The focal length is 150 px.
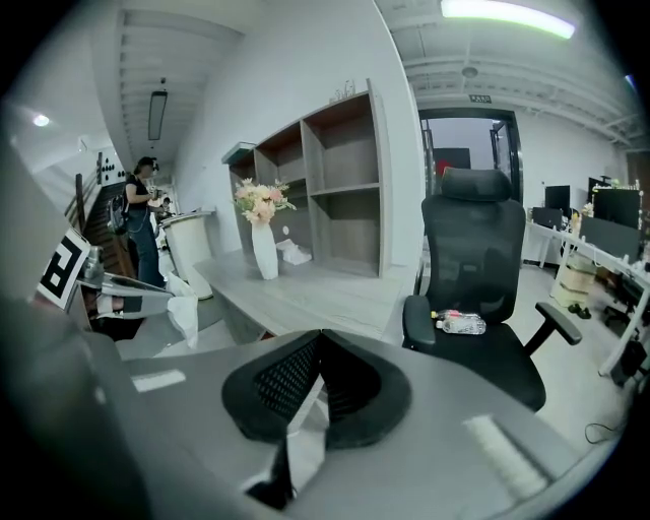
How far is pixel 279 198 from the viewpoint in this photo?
0.457 metres

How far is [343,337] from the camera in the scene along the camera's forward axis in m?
0.092

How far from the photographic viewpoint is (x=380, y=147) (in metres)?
0.359

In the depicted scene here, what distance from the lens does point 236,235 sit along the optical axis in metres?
1.297

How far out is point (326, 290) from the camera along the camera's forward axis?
443 mm

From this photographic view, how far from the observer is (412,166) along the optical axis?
0.432 metres

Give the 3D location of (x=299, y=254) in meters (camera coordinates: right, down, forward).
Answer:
(-0.109, 0.005, 0.666)

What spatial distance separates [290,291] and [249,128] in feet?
3.610

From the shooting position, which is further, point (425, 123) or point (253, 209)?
point (425, 123)

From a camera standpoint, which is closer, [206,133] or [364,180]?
[364,180]

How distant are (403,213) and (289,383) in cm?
56.7

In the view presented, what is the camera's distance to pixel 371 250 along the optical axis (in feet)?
1.973

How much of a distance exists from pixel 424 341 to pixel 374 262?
1.135 feet

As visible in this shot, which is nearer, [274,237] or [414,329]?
[414,329]

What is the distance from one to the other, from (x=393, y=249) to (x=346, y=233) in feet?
0.656

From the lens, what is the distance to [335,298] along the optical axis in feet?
1.322

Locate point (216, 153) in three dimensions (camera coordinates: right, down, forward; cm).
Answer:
(-103.5, -96.1, 115.9)
